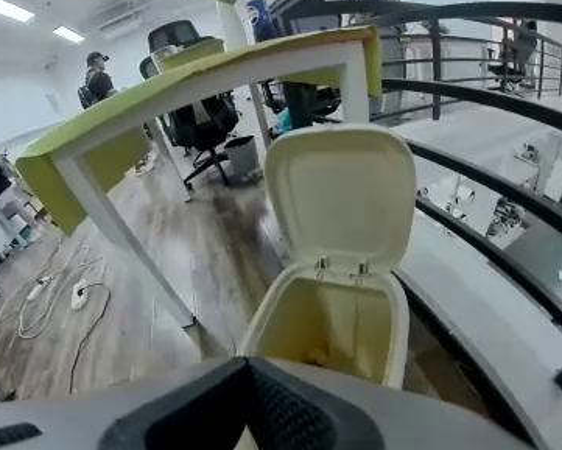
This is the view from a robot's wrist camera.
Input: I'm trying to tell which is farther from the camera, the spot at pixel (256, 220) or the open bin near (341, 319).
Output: the spot at pixel (256, 220)
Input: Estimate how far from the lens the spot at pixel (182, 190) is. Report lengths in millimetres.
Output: roughly 1670 millimetres
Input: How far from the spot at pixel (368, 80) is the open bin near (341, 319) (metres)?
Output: roughly 0.571 metres
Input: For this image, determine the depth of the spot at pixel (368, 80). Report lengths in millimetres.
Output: roughly 536 millimetres
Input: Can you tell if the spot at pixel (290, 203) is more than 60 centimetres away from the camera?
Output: no
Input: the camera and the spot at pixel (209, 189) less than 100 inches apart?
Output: yes
